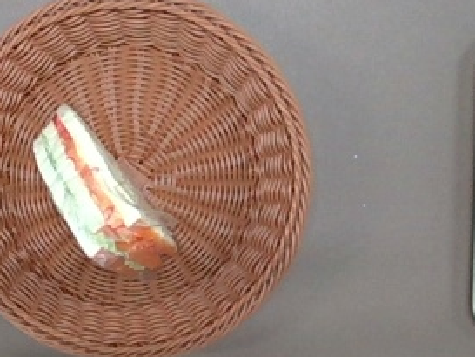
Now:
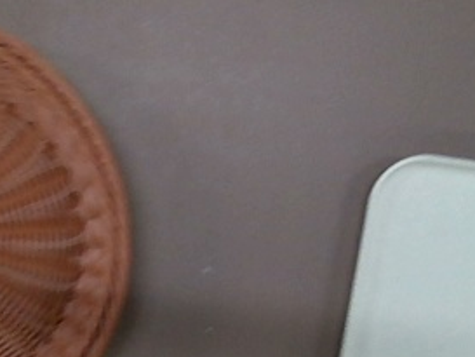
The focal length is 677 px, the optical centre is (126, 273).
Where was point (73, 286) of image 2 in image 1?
[254, 193]
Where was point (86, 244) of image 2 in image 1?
[259, 155]
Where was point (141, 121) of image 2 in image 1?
[282, 44]
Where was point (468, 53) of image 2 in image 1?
out of view
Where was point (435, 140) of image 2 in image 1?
out of view
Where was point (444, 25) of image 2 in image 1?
out of view
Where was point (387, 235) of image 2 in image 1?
out of view
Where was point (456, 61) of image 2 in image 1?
out of view
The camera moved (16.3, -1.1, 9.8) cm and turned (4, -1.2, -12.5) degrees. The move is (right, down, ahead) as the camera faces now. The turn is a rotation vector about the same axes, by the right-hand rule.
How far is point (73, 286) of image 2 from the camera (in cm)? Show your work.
In image 1: (254, 193)
Lens distortion: small
Without the rotation = (254, 193) rotated by (-4, 1.2, 12.5) degrees = (277, 271)
Shift in x = 277 - 73 = 204 px
Pixels from centre = 277 - 126 = 151 px
Depth = (focal length × move right - pixels from centre × move ahead) / shift = (677 × 16.3 - 151 × 9.8) / 204 = (11035.1 - 1479.8) / 204 = 9555.3 / 204 = 46.8 cm
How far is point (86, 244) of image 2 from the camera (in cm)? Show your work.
In image 1: (259, 155)
Lens distortion: small
Without the rotation = (259, 155) rotated by (-4, 1.2, 12.5) degrees = (290, 235)
Shift in x = 290 - 86 = 204 px
Pixels from centre = 290 - 126 = 164 px
Depth = (focal length × move right - pixels from centre × move ahead) / shift = (677 × 16.3 - 164 × 9.8) / 204 = (11035.1 - 1607.2) / 204 = 9427.9 / 204 = 46.2 cm
